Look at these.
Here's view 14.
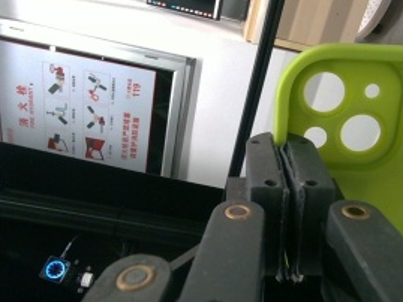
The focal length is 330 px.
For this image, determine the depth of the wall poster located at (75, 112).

About 4.6 ft.

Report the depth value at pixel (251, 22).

About 3.9 ft.

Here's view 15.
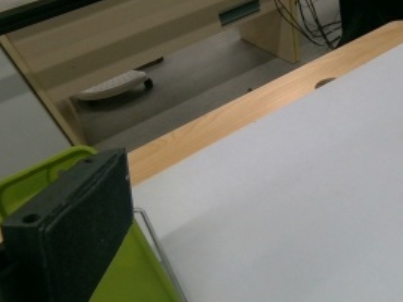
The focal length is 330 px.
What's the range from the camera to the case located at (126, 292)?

About 0.8 ft.

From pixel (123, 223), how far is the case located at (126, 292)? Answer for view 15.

About 0.6 ft.

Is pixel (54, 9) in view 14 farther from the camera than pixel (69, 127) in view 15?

No.

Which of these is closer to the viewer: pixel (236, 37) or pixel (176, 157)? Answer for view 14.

Pixel (236, 37).

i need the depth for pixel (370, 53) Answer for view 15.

About 1.6 ft.

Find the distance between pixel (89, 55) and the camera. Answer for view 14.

About 4.2 ft.

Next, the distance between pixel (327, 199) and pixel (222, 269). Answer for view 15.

About 0.4 ft.

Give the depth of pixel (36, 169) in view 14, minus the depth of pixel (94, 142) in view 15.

-1.5 ft.

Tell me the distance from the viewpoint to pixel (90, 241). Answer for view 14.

About 4.0 ft.

